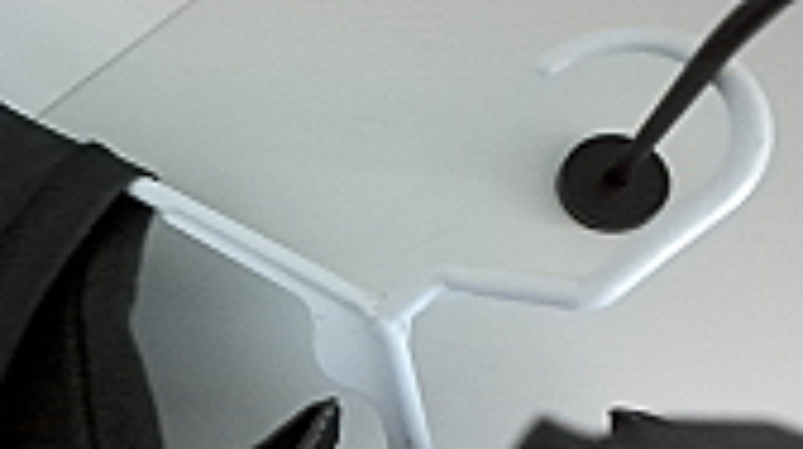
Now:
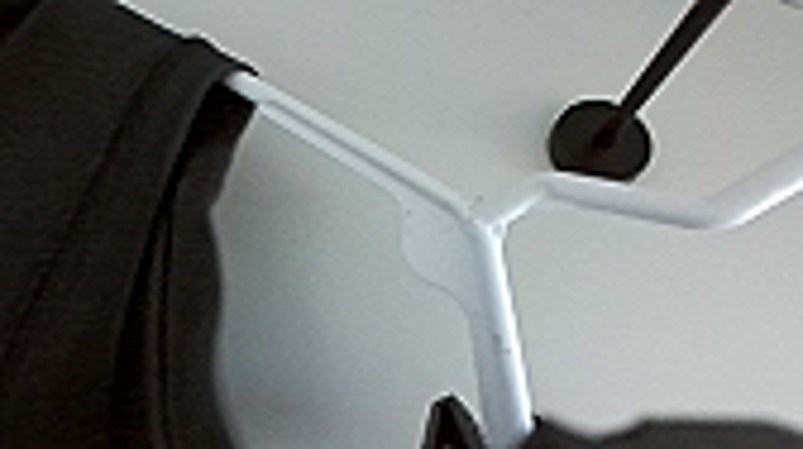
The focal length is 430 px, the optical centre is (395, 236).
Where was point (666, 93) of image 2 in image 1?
[687, 124]
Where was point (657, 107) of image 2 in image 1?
[676, 140]
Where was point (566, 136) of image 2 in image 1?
[575, 175]
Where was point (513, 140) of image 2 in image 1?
[519, 187]
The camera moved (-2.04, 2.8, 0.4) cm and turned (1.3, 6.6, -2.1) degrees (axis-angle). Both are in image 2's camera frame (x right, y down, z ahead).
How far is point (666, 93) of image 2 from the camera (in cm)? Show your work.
Same point in image 1: (687, 124)
Lens distortion: small
Without the rotation = (687, 124) rotated by (-1.3, -6.6, 2.1) degrees = (622, 151)
Shift in y = 151 - 93 = 58 px
Pixels from centre = 151 - 236 = -85 px
Depth = (focal length · move down - pixels from centre · move ahead) / shift = (430 · 2.8 - (-85) · 0.4) / 58 = (1204 - (-34)) / 58 = 1238 / 58 = 21.3 cm
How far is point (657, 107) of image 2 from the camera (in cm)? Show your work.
Same point in image 1: (676, 140)
Lens distortion: small
Without the rotation = (676, 140) rotated by (-1.3, -6.6, 2.1) degrees = (612, 165)
Shift in y = 165 - 107 = 58 px
Pixels from centre = 165 - 236 = -71 px
Depth = (focal length · move down - pixels from centre · move ahead) / shift = (430 · 2.8 - (-71) · 0.4) / 58 = (1204 - (-28.4)) / 58 = 1232.4 / 58 = 21.2 cm
